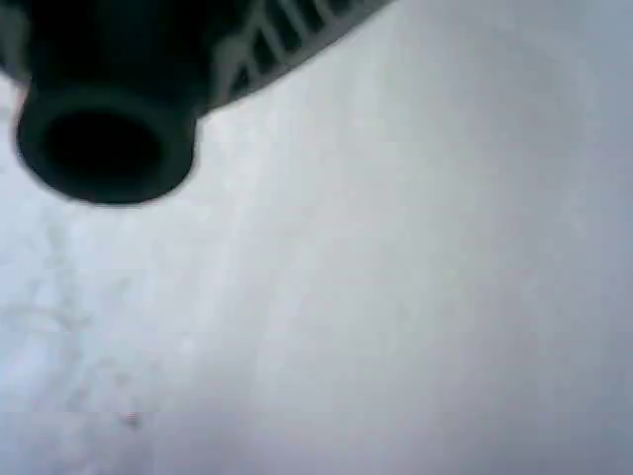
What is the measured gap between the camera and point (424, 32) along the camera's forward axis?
170 millimetres

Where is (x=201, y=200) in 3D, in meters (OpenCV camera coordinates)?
(-0.049, -0.014, 0.203)

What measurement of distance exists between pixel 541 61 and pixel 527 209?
0.061 metres

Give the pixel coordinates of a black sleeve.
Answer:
(105, 142)

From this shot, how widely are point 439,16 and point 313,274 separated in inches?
4.76

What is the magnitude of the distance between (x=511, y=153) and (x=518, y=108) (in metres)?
0.018

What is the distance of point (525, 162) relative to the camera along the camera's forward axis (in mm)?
188

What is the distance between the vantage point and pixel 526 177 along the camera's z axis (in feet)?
0.626

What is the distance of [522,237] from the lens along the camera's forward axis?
0.202 m

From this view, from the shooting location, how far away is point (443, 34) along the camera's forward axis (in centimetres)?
17.0

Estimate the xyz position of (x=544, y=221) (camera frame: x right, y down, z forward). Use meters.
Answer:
(0.103, -0.004, 0.198)

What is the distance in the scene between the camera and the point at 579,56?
170 mm

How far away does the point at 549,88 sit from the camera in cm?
17.5

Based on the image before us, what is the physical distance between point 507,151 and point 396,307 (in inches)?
3.44

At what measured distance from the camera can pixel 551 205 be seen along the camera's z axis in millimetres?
195
